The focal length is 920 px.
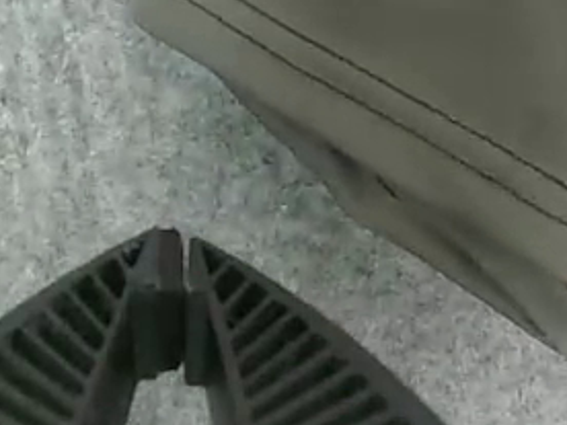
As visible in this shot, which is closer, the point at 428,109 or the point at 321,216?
the point at 428,109

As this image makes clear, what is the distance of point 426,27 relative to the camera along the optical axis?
208 mm

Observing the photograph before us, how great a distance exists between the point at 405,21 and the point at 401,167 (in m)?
0.033

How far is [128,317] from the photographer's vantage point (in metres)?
0.123

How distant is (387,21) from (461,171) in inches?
1.48

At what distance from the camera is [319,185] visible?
0.266 metres

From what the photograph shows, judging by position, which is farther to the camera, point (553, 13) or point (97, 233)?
point (97, 233)

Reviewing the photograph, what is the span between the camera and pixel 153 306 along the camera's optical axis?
4.96 inches

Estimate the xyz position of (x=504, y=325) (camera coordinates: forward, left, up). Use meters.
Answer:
(0.281, -0.065, -0.033)

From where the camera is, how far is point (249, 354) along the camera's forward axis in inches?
4.35

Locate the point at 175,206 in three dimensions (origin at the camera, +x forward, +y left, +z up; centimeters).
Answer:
(25.9, 3.0, 0.2)

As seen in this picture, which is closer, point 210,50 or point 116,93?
point 210,50

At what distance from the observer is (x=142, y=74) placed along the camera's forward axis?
254 mm

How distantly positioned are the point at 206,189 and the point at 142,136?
23 mm

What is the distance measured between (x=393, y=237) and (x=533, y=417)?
8.3cm

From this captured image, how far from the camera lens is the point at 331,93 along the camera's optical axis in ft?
0.691

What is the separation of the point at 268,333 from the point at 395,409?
0.065ft

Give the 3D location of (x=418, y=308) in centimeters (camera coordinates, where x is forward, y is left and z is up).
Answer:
(27.5, -3.9, -2.8)

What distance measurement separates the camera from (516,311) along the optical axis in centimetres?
23.9

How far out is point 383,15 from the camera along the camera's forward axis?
0.208 metres

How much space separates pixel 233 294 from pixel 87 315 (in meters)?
0.019
